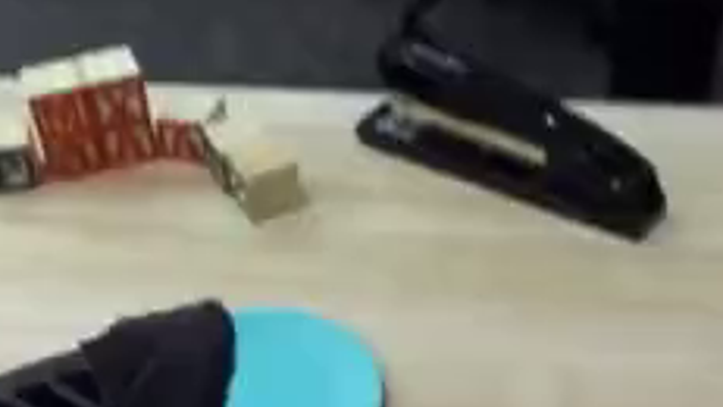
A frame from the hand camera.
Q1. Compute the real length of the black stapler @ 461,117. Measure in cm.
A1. 16.1 centimetres

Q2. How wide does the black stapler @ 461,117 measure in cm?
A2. 6.0 centimetres

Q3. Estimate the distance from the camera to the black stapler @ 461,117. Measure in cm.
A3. 62.7 centimetres

